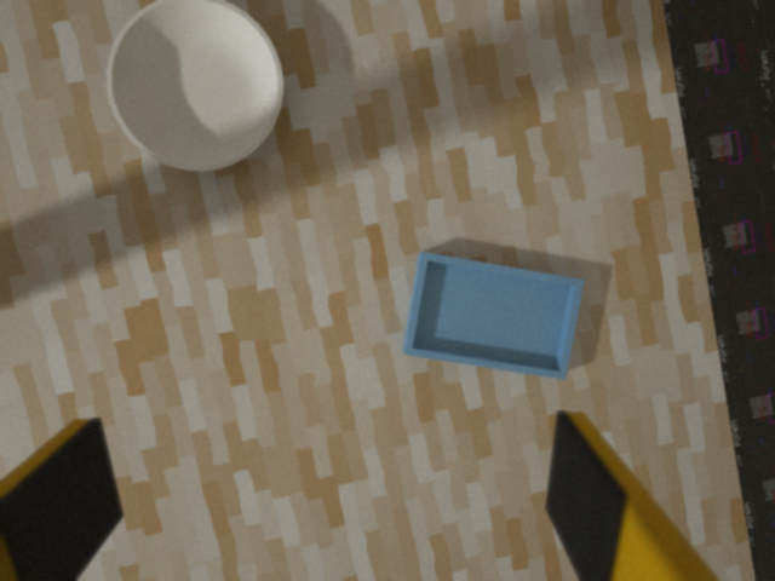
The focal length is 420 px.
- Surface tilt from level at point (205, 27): 41 deg
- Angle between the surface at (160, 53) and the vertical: 56 deg
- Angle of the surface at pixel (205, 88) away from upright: 90 deg
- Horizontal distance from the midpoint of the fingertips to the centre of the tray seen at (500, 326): 0.090 metres
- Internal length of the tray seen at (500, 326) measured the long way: 0.097 metres
